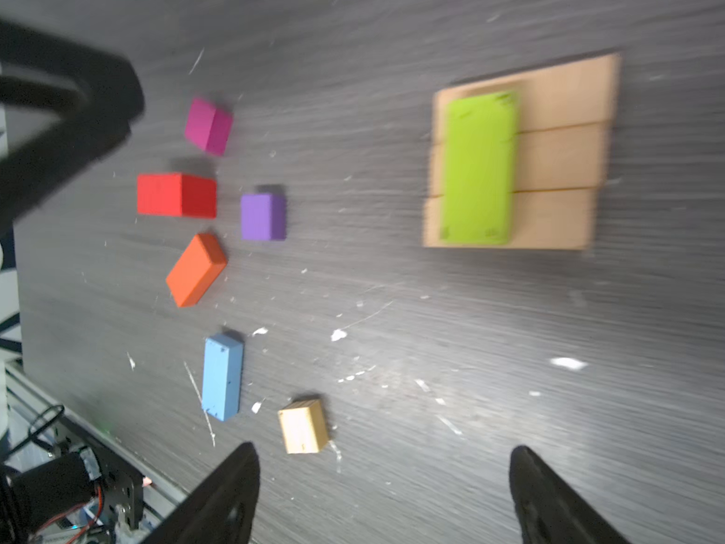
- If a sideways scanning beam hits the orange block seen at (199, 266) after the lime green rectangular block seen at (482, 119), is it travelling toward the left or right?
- left
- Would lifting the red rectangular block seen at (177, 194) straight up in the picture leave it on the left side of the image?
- yes
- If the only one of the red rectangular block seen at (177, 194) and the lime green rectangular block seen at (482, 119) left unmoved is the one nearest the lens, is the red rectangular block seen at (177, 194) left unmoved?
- no
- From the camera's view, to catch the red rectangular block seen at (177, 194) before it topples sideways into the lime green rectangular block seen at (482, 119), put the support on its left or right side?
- right
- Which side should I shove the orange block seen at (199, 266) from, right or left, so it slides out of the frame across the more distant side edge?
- left
